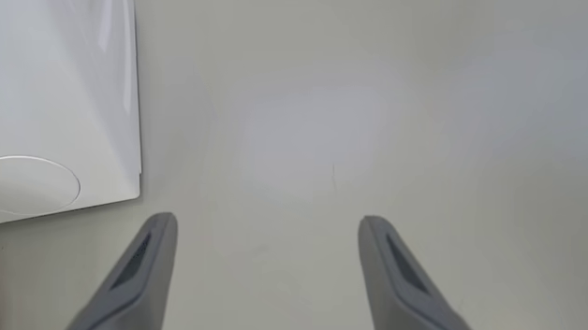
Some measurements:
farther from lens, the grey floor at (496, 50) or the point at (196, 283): The grey floor at (496, 50).
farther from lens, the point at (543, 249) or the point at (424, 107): The point at (424, 107).
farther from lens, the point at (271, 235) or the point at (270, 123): The point at (270, 123).
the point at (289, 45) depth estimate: 70 centimetres.
